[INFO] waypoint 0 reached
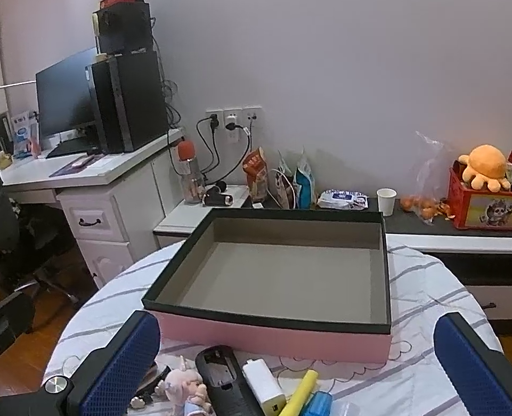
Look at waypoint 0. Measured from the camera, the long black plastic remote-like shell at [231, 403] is 27.5cm away.
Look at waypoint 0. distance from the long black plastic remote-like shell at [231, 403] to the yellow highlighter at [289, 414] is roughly 6.2cm
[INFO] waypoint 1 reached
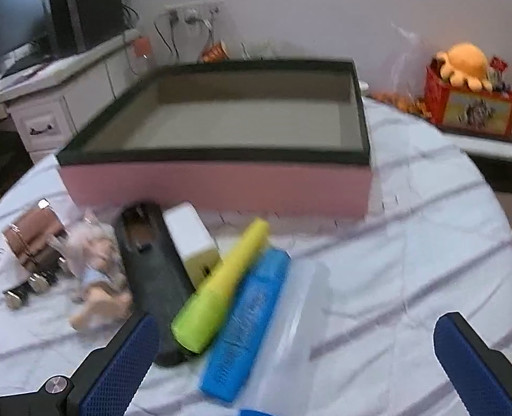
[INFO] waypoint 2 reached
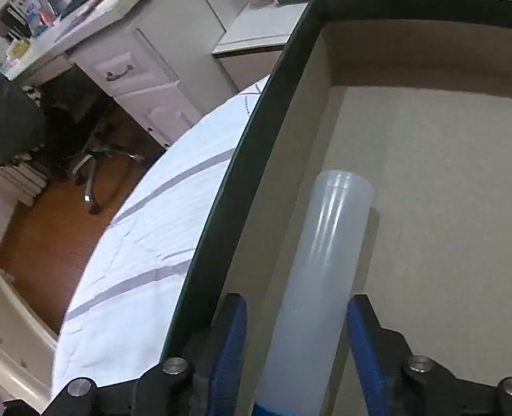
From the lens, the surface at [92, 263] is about 22.1cm away.
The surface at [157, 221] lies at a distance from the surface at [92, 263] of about 7.0cm.
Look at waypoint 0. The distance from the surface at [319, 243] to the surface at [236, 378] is 26.4cm.
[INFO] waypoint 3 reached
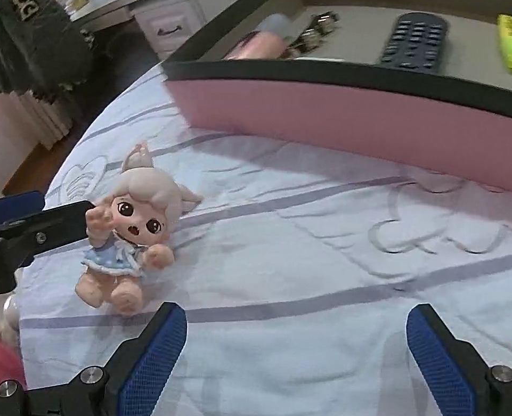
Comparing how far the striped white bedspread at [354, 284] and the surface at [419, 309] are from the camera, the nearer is the surface at [419, 309].
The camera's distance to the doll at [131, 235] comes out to 14.3cm.
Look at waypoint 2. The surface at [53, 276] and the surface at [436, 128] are 171.3cm apart.
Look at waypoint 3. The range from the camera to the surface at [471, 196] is 13.9cm.
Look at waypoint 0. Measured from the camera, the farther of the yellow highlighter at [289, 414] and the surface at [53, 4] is the surface at [53, 4].
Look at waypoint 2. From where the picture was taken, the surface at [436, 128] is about 14.8cm away.
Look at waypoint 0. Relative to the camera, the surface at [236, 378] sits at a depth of 30.3cm.
